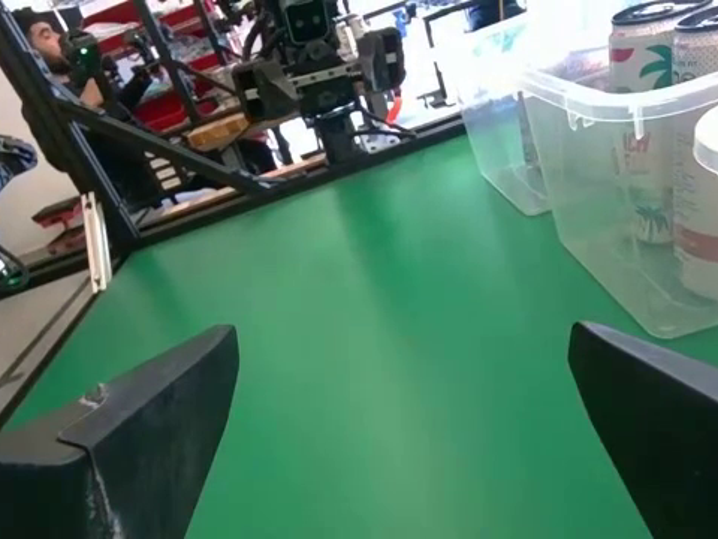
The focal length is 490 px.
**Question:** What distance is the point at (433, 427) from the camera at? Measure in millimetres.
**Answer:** Its depth is about 278 millimetres.

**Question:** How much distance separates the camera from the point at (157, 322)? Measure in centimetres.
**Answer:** Looks like 52 centimetres.

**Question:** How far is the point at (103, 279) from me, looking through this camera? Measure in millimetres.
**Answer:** The camera is 641 millimetres from the point at (103, 279).

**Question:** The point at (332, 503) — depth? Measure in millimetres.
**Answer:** 257 millimetres or so.

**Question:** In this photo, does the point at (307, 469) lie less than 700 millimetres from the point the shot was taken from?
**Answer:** yes

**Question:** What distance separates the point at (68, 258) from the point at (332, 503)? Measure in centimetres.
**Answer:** approx 63 centimetres

